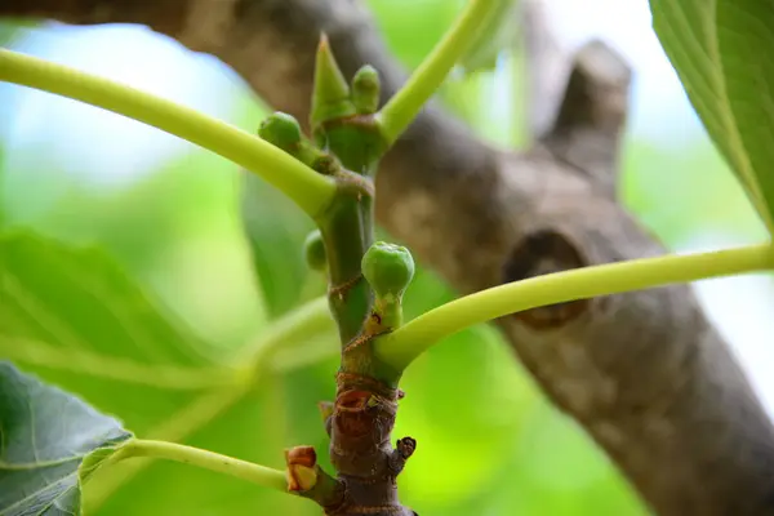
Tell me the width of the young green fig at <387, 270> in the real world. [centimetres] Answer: 0.9 cm or so.
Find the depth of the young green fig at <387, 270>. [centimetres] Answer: Looks like 23.2 cm.
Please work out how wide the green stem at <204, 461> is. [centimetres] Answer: The green stem at <204, 461>: about 0.3 cm.
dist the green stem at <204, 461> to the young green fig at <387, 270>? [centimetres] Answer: Somewhere around 4.8 cm.
